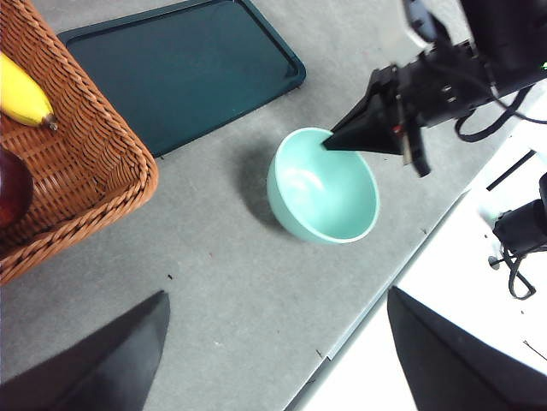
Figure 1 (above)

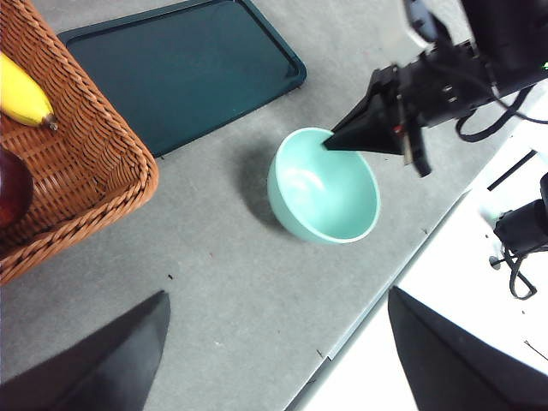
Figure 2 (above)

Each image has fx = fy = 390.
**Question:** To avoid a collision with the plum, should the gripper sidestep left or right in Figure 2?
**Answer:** right

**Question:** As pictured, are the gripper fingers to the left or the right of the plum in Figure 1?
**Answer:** right

